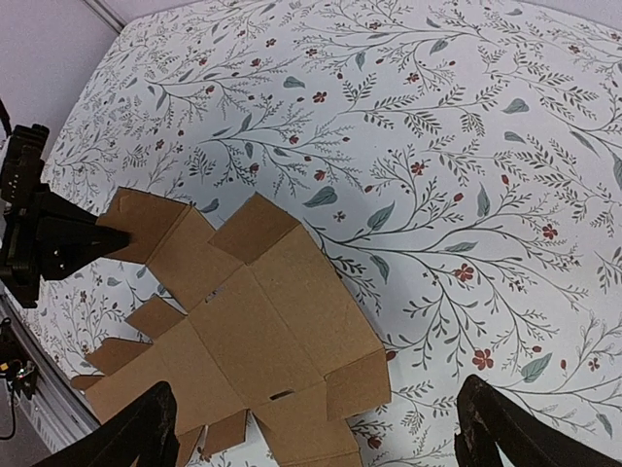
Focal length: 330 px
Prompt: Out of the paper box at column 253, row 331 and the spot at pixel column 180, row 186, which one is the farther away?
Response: The spot at pixel column 180, row 186

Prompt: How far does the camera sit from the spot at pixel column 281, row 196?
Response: 33.7 cm

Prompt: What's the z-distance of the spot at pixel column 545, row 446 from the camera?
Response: 5.0 cm

